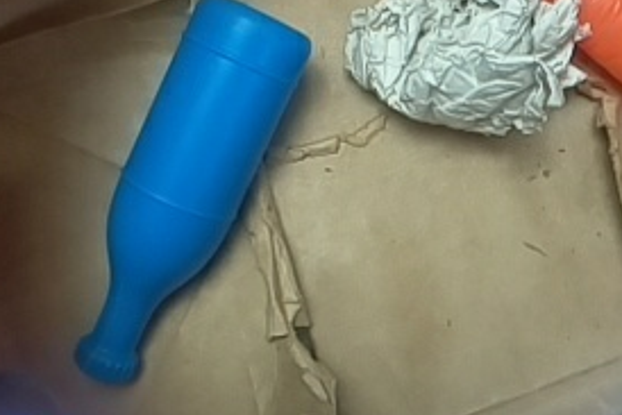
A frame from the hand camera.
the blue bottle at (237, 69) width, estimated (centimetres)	3
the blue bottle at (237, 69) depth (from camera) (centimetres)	20
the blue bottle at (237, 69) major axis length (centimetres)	11
